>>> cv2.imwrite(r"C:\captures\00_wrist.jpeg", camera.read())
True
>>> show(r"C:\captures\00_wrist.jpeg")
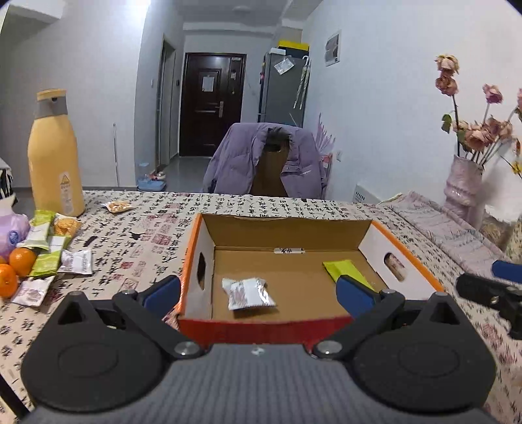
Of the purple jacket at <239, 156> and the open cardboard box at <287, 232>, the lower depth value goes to the open cardboard box.
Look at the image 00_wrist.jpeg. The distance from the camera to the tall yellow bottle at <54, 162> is 0.382 meters.
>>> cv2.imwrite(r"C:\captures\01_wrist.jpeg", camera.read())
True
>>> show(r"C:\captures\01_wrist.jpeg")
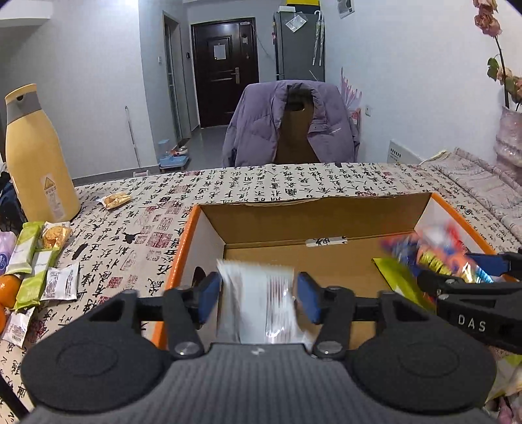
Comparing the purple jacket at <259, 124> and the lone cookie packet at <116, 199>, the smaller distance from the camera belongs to the lone cookie packet.
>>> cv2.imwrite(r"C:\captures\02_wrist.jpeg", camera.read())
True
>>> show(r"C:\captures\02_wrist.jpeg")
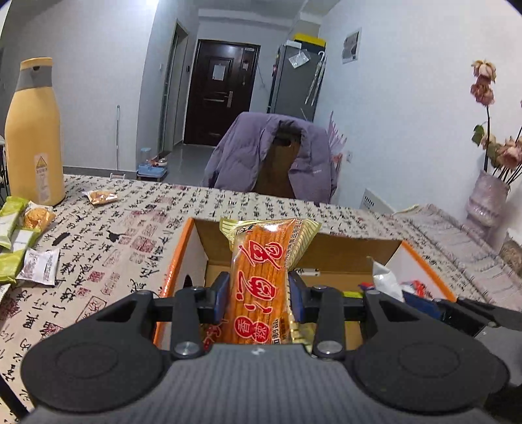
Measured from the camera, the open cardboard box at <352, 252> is 0.346 meters away.
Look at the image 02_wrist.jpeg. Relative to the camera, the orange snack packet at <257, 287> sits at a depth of 0.135 meters.
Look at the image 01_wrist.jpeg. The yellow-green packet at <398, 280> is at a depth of 0.239 meters.
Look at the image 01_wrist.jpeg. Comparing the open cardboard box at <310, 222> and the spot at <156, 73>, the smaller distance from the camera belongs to the open cardboard box at <310, 222>.
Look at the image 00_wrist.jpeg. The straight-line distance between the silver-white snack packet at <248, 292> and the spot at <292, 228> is 0.160 meters.
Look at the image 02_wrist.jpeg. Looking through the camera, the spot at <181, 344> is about 0.061 meters away.
